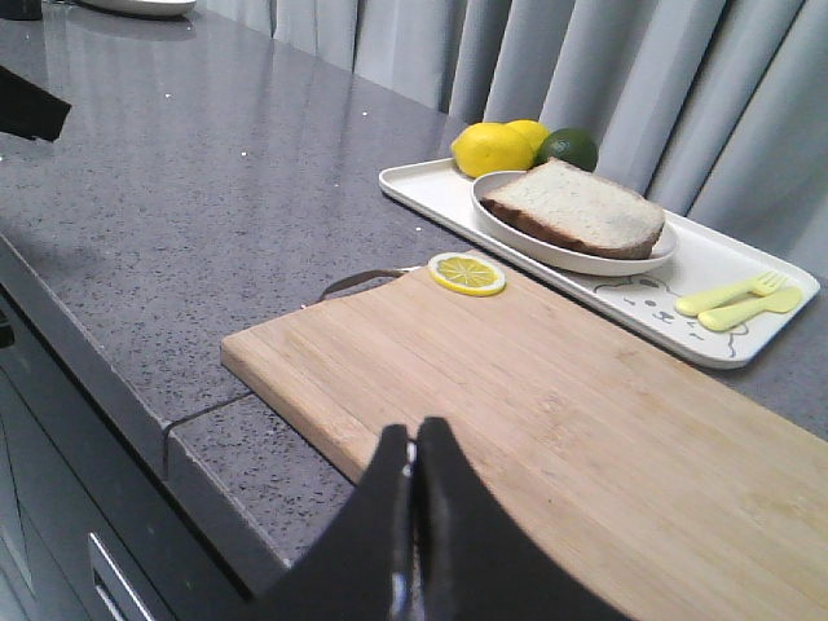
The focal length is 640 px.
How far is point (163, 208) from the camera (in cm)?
51.9
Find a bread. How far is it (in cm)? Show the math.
Pixel: (571, 207)
Opposite edges: (507, 183), (654, 242)
Span in pixels = √((654 - 507)² + (242 - 183)²) = 158 px
Actual span ≈ 14.0 cm
Depth = focal length · actual span / span in pixels = 640 · 14.0 / 158 = 56.7 cm
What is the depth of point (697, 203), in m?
0.746
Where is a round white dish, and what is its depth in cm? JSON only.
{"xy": [559, 258], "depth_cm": 52.5}
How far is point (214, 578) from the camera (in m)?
0.328
